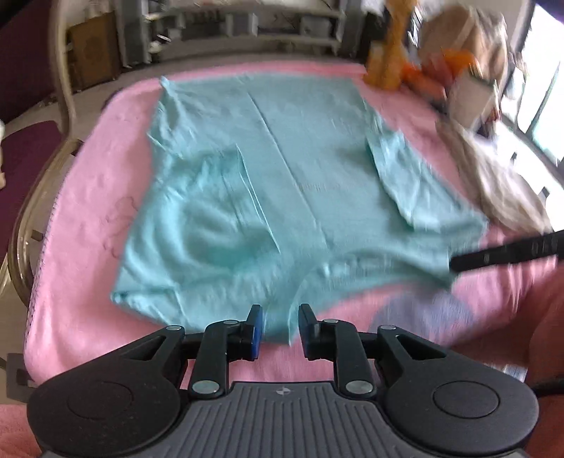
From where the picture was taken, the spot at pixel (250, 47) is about 1796 mm away.
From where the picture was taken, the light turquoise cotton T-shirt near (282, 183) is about 258 mm away.
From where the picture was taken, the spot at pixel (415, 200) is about 267 mm away.
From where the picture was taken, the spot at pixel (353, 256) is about 214 mm away.
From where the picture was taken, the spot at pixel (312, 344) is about 100 mm away.
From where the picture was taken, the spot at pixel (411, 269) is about 211 mm away.
